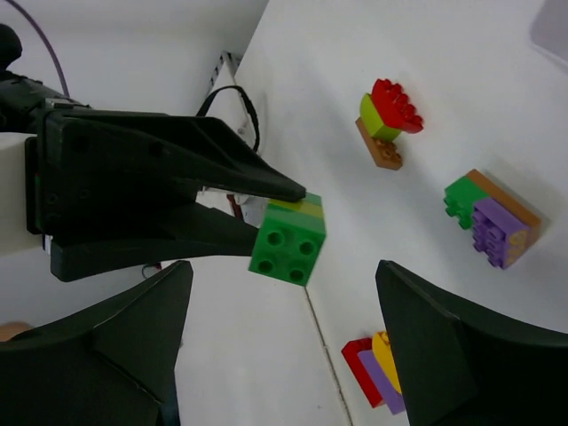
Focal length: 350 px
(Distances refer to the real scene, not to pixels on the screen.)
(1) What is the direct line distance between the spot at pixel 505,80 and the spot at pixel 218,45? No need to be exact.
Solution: About 66 centimetres
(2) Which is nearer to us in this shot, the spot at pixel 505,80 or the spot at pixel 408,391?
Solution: The spot at pixel 408,391
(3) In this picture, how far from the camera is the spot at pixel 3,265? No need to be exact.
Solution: About 120 centimetres
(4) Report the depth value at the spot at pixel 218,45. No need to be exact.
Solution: About 78 centimetres
